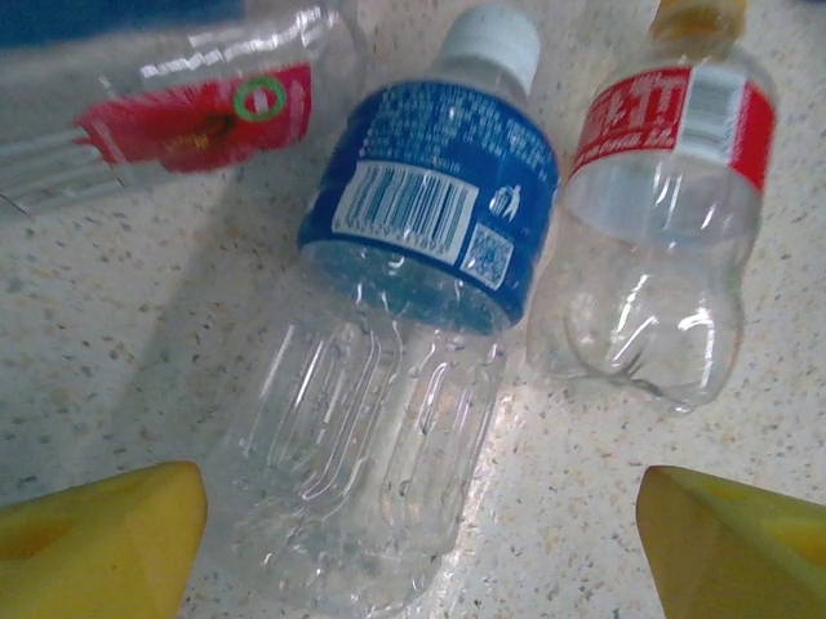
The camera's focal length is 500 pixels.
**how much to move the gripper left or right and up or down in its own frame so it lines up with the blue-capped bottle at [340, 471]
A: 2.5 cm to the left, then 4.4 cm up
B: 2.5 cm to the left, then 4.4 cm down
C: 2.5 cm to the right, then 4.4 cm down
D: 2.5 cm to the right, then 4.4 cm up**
B

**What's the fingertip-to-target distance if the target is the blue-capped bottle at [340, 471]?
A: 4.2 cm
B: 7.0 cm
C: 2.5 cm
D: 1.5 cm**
B

